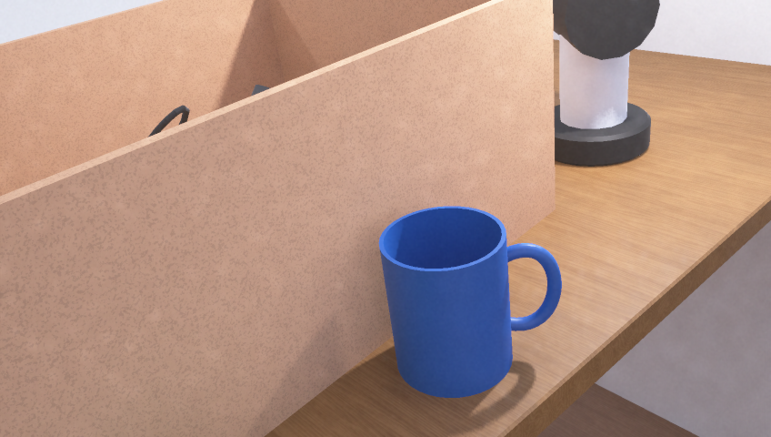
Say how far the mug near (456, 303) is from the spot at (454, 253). Around 8.2 cm
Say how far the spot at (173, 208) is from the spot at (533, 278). Around 32.8 cm
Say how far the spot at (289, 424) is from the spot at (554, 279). Around 20.7 cm
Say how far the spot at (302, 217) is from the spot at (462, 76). Around 17.7 cm
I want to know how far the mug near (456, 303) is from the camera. Around 43.9 cm
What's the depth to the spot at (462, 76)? Around 52.7 cm
